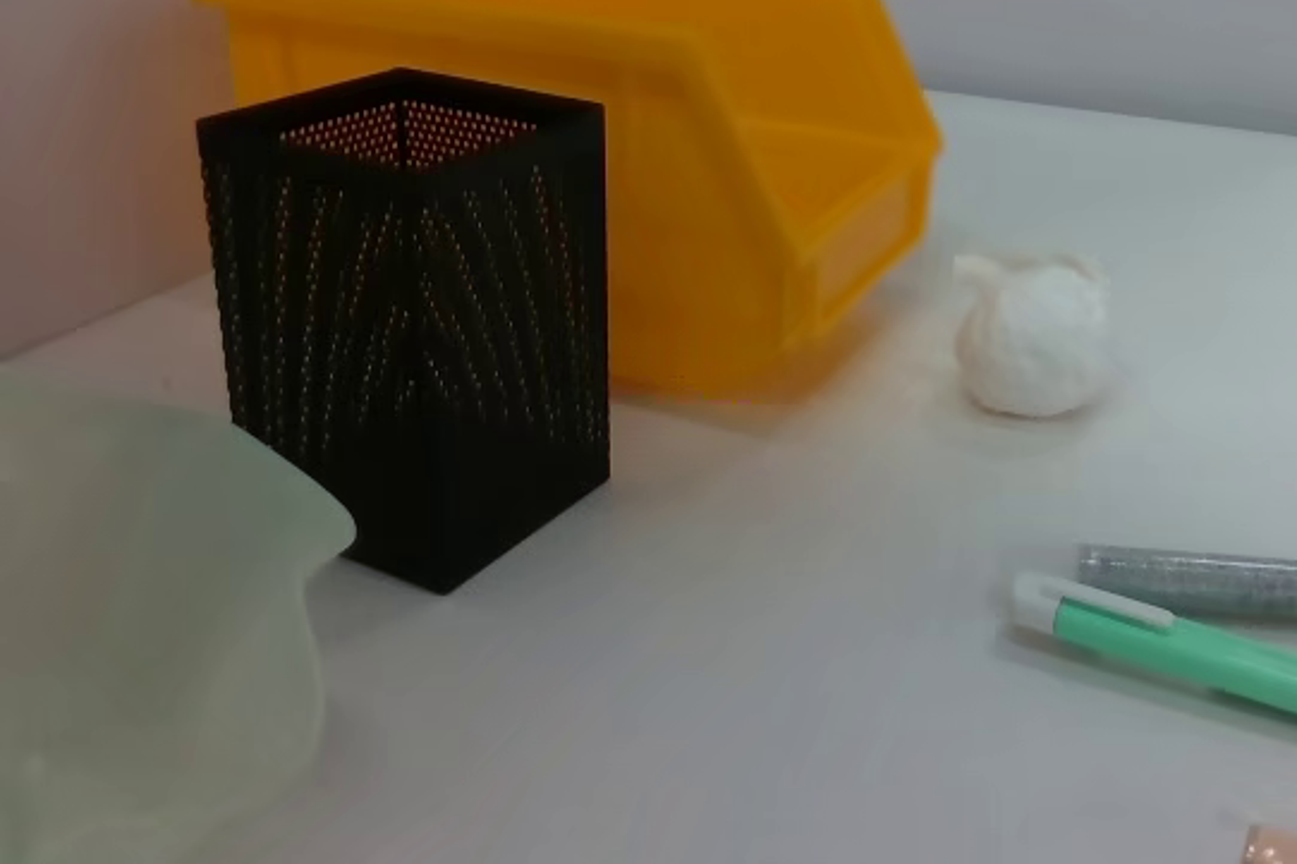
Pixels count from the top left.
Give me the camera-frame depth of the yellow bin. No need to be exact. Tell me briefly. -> Roughly 541 millimeters.
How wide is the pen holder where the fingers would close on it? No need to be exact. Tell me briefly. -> It's about 96 millimeters across.
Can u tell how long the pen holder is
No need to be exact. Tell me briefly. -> I'd put the pen holder at 141 millimeters.
